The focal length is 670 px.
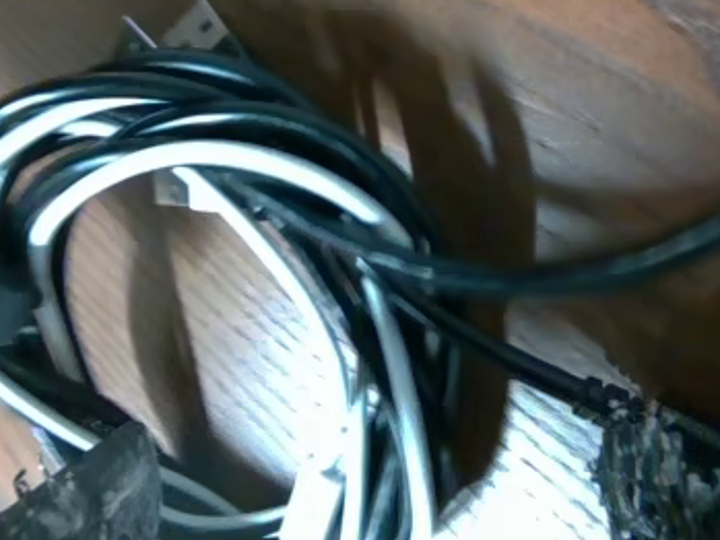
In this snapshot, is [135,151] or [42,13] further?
[42,13]

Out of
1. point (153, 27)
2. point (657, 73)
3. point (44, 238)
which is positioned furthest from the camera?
point (153, 27)

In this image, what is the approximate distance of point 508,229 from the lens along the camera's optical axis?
11.0 cm

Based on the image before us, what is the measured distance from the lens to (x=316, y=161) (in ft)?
0.333

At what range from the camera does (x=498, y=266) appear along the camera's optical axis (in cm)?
11.2

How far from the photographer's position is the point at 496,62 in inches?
4.18

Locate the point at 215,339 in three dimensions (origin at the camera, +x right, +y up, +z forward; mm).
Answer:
(-32, -15, 148)

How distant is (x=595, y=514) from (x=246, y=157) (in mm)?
80

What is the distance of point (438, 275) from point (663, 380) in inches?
1.48

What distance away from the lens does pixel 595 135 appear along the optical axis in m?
0.100

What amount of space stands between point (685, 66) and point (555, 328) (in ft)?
0.143

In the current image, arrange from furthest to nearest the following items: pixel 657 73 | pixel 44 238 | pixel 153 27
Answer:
pixel 153 27 → pixel 44 238 → pixel 657 73

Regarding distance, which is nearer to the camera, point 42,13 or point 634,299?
point 634,299

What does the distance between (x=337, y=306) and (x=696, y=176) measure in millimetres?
56

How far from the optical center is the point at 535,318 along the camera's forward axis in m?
0.110

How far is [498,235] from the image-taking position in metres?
0.111

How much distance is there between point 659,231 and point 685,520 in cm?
4.2

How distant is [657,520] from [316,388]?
0.237 ft

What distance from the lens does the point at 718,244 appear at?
0.308 feet

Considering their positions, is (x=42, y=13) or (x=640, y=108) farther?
(x=42, y=13)

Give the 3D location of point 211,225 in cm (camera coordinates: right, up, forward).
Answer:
(-3.2, 1.0, 14.4)

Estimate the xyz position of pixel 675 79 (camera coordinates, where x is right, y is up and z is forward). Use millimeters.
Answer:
(45, 27, 93)

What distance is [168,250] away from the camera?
0.498ft
